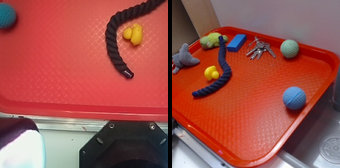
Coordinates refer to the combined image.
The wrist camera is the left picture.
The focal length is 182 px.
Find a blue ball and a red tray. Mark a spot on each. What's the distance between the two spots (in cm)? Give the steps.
Blue ball: pixel (2, 15), depth ~ 28.6 cm
Red tray: pixel (101, 108), depth ~ 28.8 cm
Offset across the image ~ 22.0 cm
Depth offset = 28.8 - 28.6 = 0.2 cm
Total distance = sqrt(offset across the image**2 + depth offset**2) = sqrt(22.0**2 + 0.2**2) = 22.0 cm
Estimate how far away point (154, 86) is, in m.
0.297
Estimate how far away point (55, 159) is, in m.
0.298
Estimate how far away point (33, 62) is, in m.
0.304
